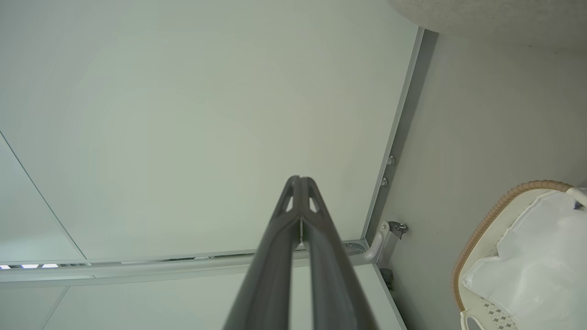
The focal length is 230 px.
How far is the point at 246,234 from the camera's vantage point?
0.84 m

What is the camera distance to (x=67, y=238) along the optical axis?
71.0 cm

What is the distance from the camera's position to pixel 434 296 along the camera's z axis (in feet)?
2.14

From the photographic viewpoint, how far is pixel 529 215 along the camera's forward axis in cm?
30.3

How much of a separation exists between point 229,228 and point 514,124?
83.3cm

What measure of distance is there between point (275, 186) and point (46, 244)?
803mm

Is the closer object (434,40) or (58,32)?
(58,32)

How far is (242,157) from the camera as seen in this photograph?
680mm

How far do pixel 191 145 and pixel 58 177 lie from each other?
38.5 cm

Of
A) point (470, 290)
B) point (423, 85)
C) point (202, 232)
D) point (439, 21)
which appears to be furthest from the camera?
point (202, 232)

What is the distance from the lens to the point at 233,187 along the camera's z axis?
28.64 inches

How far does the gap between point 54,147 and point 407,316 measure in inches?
47.26

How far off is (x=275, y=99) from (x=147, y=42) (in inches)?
12.67

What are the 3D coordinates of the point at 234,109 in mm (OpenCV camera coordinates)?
(-160, -146, 604)

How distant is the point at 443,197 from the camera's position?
0.62 m

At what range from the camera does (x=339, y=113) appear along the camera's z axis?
2.112 feet

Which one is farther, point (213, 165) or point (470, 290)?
point (213, 165)

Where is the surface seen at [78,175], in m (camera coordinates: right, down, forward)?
(-0.607, 0.032, 0.611)

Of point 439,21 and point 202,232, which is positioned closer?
point 439,21

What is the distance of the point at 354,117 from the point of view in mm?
655

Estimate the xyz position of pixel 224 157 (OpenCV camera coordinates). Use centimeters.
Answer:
(-20.6, -1.8, 67.2)

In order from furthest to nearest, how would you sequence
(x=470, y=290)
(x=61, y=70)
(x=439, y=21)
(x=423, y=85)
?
(x=423, y=85), (x=61, y=70), (x=470, y=290), (x=439, y=21)

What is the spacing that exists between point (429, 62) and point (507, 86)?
0.20 meters
